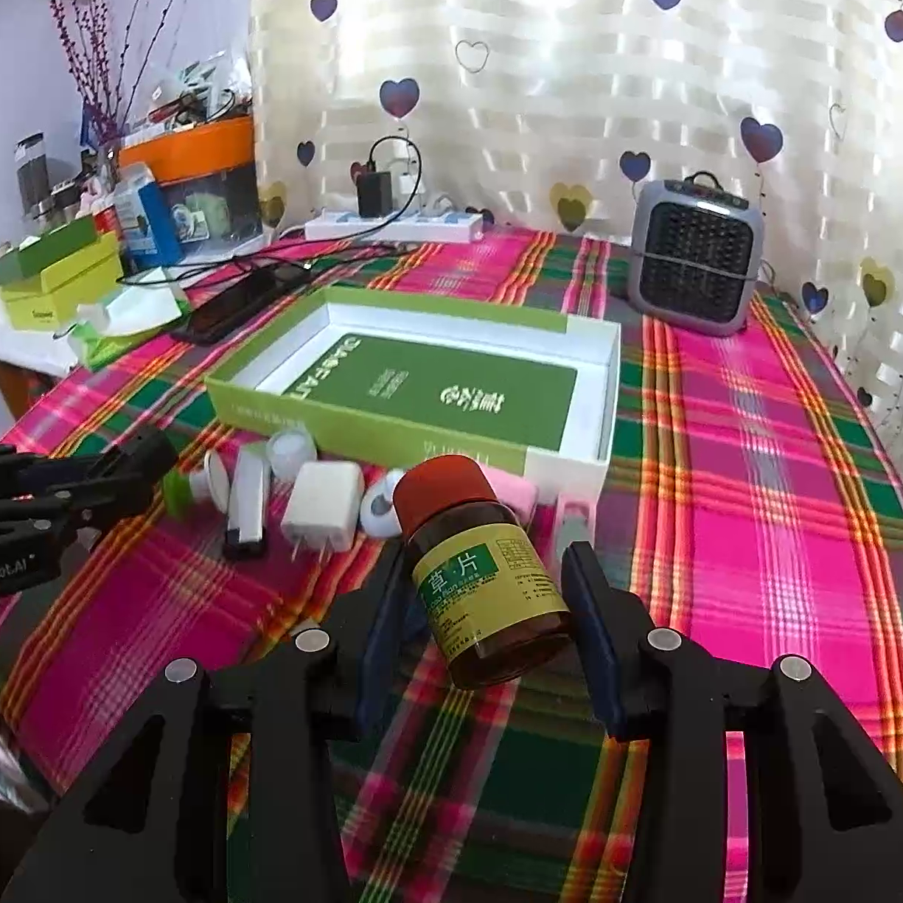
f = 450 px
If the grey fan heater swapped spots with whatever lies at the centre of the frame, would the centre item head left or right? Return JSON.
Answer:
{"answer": "right"}
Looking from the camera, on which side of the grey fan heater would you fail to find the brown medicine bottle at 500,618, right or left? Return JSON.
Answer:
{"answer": "right"}
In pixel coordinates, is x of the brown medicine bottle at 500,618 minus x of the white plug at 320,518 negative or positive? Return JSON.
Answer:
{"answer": "positive"}
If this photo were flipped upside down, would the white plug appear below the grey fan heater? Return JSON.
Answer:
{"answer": "no"}
